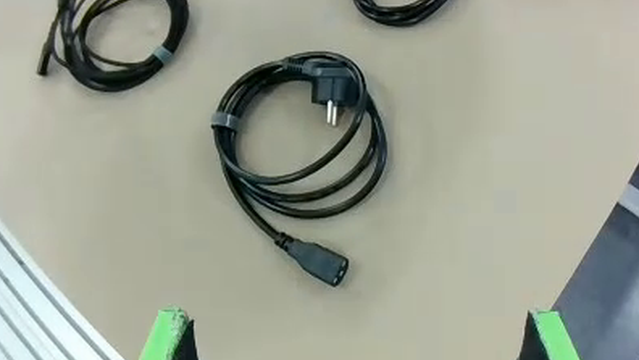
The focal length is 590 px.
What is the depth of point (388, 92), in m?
0.495
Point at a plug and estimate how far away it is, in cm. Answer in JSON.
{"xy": [333, 84], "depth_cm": 46.4}
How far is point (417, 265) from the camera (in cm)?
43.5
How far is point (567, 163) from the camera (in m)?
0.456
